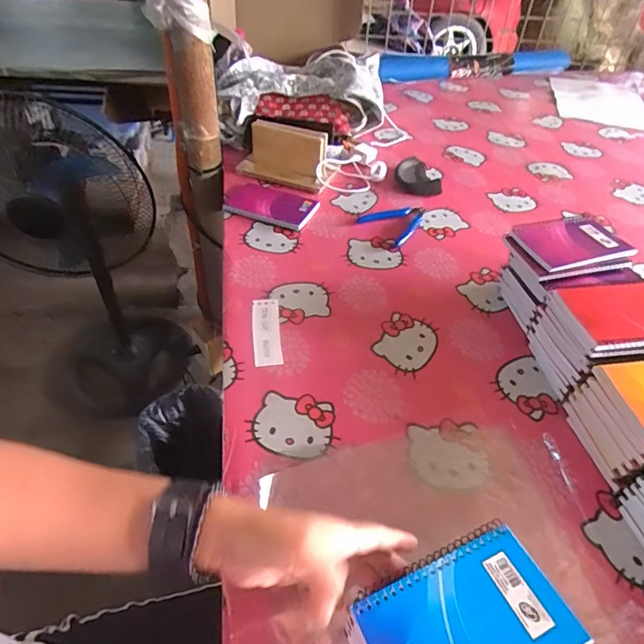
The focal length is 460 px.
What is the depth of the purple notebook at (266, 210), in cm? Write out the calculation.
Opposite edges: (226, 194), (312, 217)
Actual span across the line of sight ~ 14.3 cm
Apparent span = sqrt((312 - 226)**2 + (217 - 194)**2) = 89 px
Distance from the camera = focal length * actual span / apparent span = 460 * 14.3 / 89 = 73.9 cm
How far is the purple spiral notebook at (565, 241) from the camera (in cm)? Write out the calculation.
Opposite edges: (509, 232), (636, 252)
Actual span across the line of sight ~ 16.1 cm
Apparent span = sqrt((636 - 509)**2 + (252 - 232)**2) = 129 px
Distance from the camera = focal length * actual span / apparent span = 460 * 16.1 / 129 = 57.4 cm
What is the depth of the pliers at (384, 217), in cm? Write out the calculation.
Opposite edges: (356, 220), (422, 220)
Actual span across the line of sight ~ 10.4 cm
Apparent span = 422 - 356 = 66 px
Distance from the camera = focal length * actual span / apparent span = 460 * 10.4 / 66 = 72.5 cm
